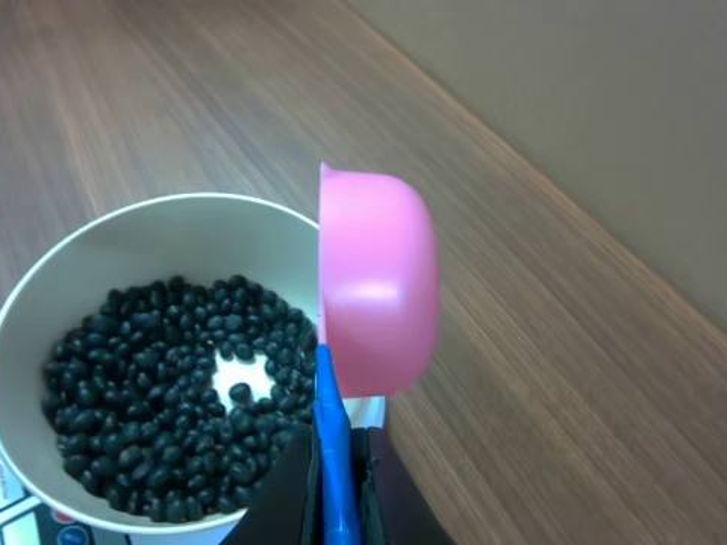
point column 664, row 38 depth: 35 cm
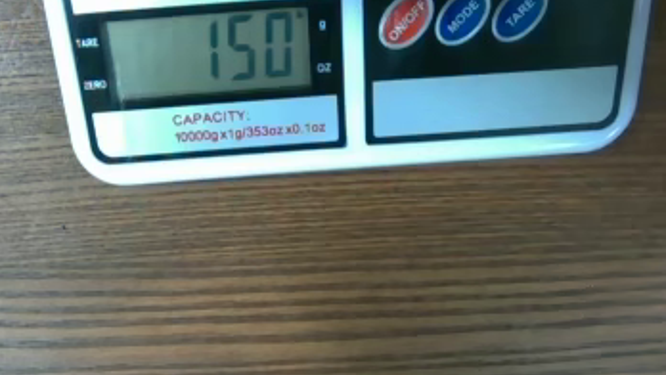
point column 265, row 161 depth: 17 cm
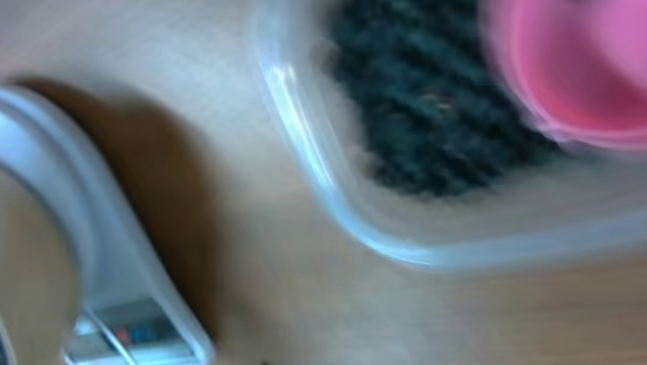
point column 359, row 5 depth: 17 cm
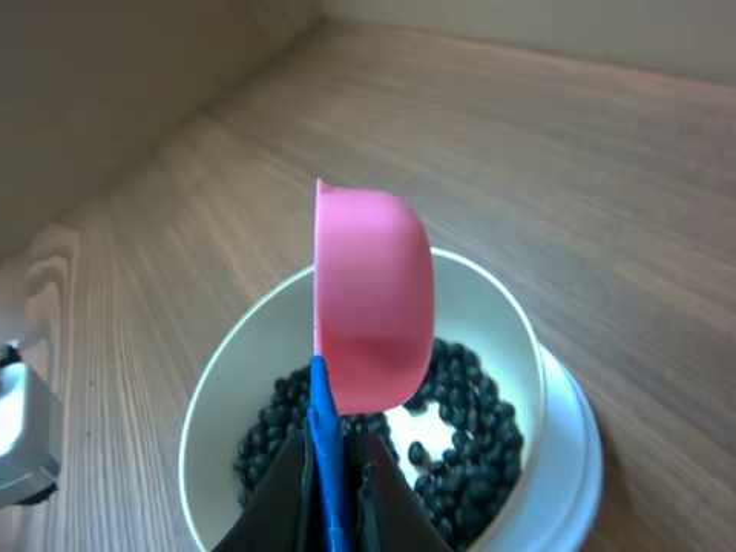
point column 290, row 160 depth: 59 cm
